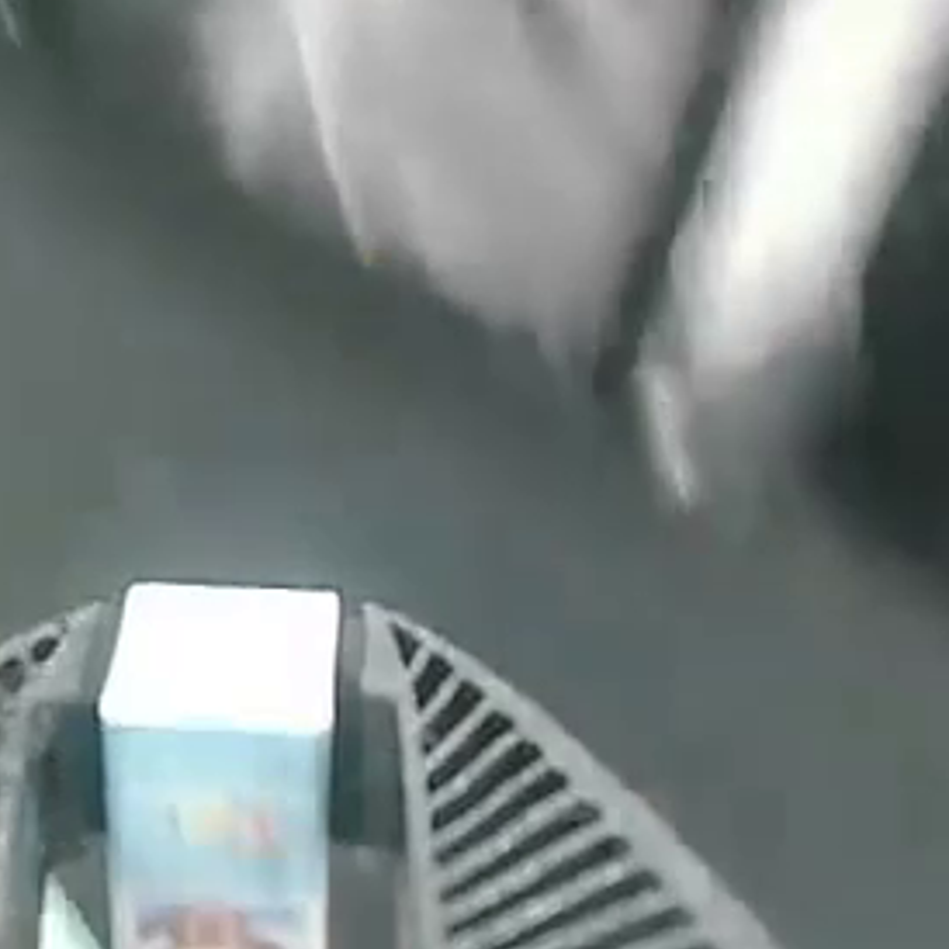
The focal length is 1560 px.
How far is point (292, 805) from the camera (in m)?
0.118
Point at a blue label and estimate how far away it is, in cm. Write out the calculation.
Position in the image: (223, 902)
Endpoints: (112, 906), (326, 913)
Span in the image = sqrt((326 - 112)^2 + (913 - 906)^2) = 214 px
Actual span ≈ 1.7 cm
Distance from the camera = focal length * actual span / span in the image = 1560 * 1.7 / 214 = 12.4 cm
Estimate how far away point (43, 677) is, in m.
0.115
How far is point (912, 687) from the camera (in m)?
0.461
